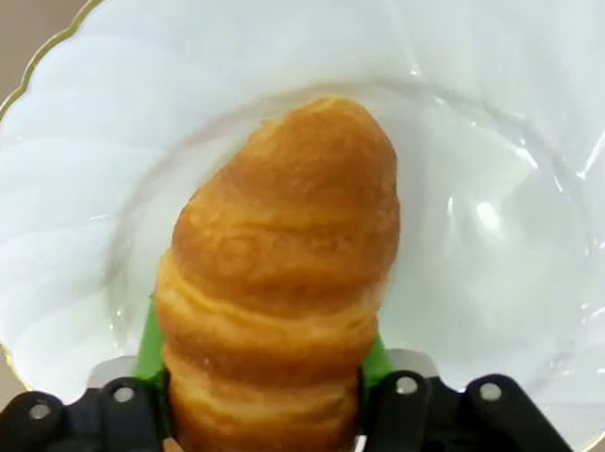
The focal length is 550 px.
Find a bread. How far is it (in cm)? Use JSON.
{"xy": [281, 283], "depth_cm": 9.8}
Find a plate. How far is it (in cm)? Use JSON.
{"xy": [538, 101], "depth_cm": 11.0}
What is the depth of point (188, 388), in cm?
10.4
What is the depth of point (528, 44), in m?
0.103
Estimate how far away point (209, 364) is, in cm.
10.1
